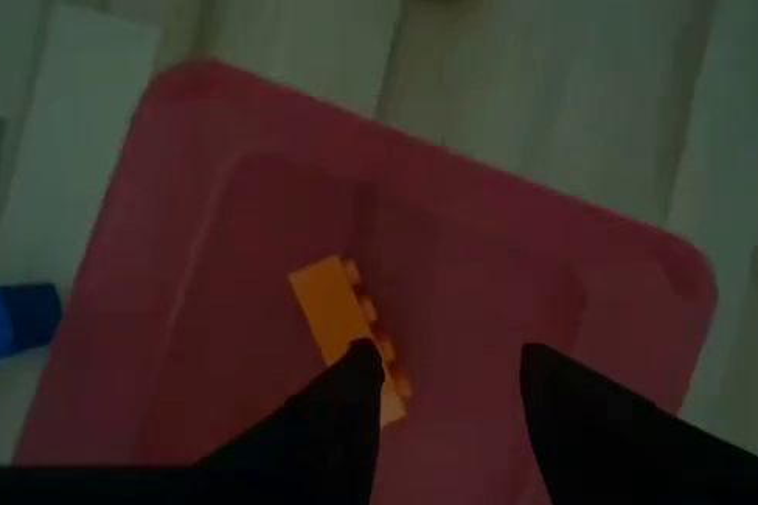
Hey, is the orange brick at column 334, row 309 within 10 cm of your fingertips right now?

yep

